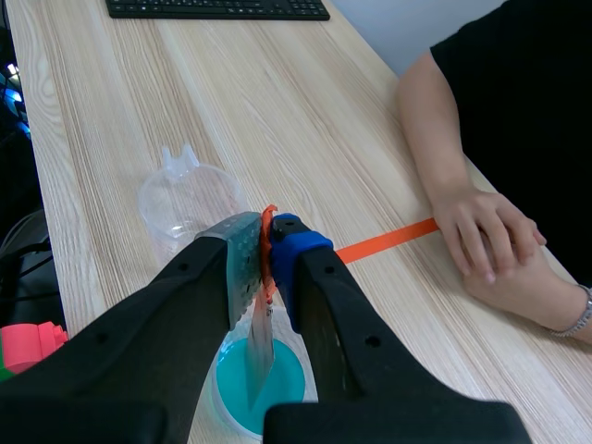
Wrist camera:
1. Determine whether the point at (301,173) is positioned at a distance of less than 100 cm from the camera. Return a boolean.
true
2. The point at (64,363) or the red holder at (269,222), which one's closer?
the point at (64,363)
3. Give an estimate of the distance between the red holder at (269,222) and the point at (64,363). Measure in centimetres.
roughly 7.8 cm
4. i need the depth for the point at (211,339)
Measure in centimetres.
roughly 9.8 cm
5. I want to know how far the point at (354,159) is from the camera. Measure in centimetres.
roughly 52.9 cm
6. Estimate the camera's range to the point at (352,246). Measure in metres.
roughly 0.443 m
